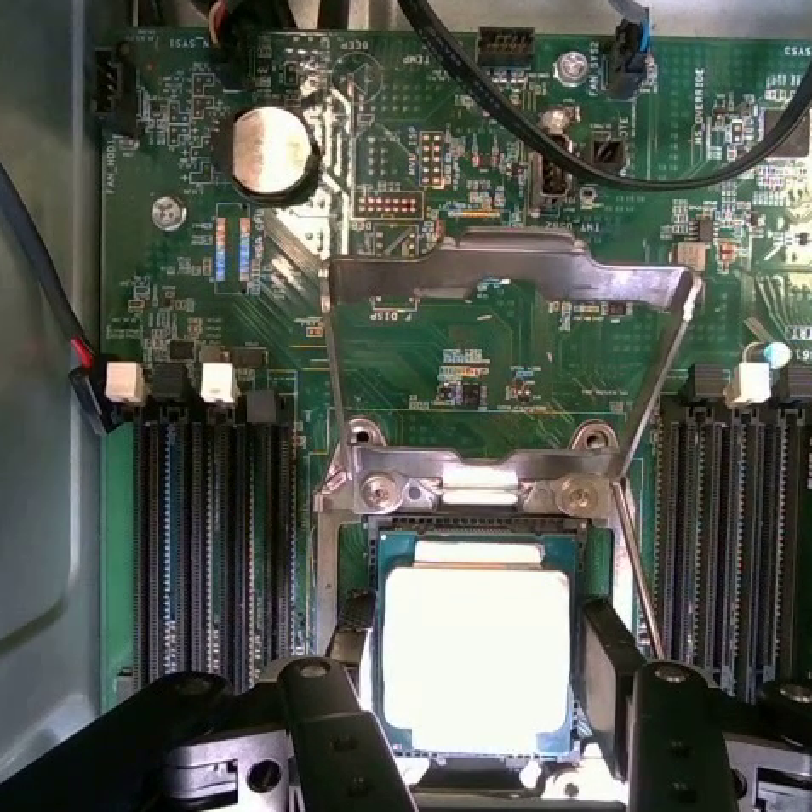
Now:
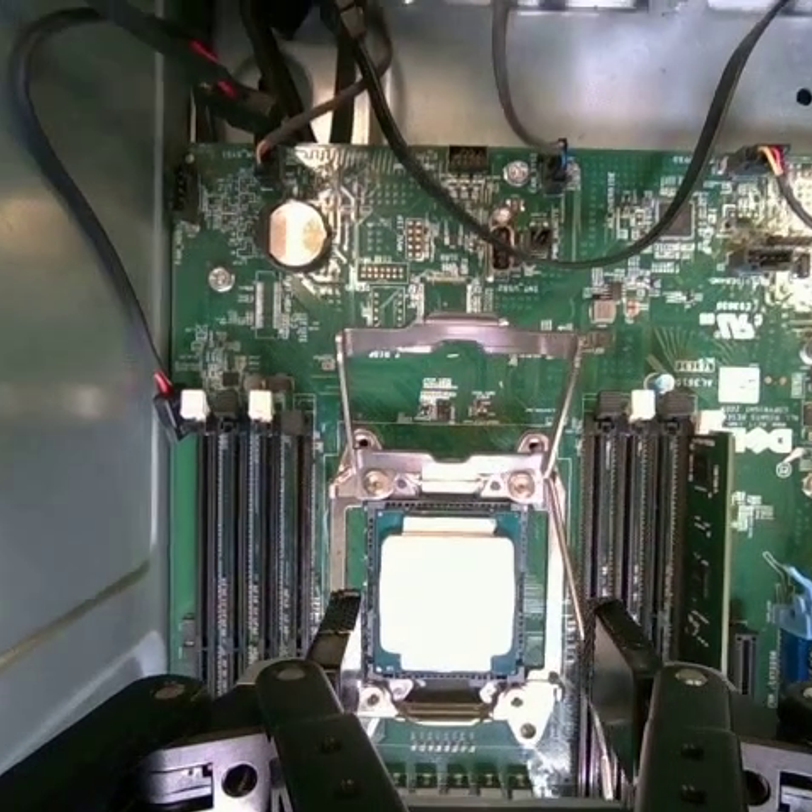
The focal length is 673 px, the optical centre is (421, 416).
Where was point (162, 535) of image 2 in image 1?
[87, 561]
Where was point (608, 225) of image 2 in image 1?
[695, 141]
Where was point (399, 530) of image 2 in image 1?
[409, 559]
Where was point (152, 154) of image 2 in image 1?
[68, 34]
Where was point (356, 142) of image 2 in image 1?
[353, 26]
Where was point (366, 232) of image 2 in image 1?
[366, 149]
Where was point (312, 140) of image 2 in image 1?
[292, 25]
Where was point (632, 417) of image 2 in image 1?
[737, 401]
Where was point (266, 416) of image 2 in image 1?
[226, 398]
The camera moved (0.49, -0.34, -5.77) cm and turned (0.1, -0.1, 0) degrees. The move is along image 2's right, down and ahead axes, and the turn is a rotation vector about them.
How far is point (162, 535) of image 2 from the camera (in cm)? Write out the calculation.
Same point in image 1: (87, 561)
Lens distortion: small
With the camera's turn undone = (87, 561) rotated by (-0.1, 0.1, 0) degrees = (88, 562)
Disparity in x = 88 − 162 = -74 px
Pixels from centre = 88 − 421 = -333 px
Depth = (focal length × move right − pixels from centre × move ahead) ÷ disparity = (673 × 0.49 − (-333) × (-5.77)) ÷ (-74) = (329.77 − 1921.41) ÷ (-74) = -1591.64 ÷ (-74) = 21.5 cm
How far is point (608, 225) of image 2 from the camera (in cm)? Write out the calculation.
Same point in image 1: (695, 141)
Lens distortion: small
With the camera's turn undone = (695, 141) rotated by (-0.1, 0.1, 0) degrees = (696, 142)
Disparity in x = 696 − 608 = 88 px
Pixels from centre = 696 − 421 = 275 px
Depth = (focal length × move right − pixels from centre × move ahead) ÷ disparity = (673 × 0.49 − 275 × (-5.77)) ÷ 88 = (329.77 − (-1586.75)) ÷ 88 = 1916.52 ÷ 88 = 21.8 cm
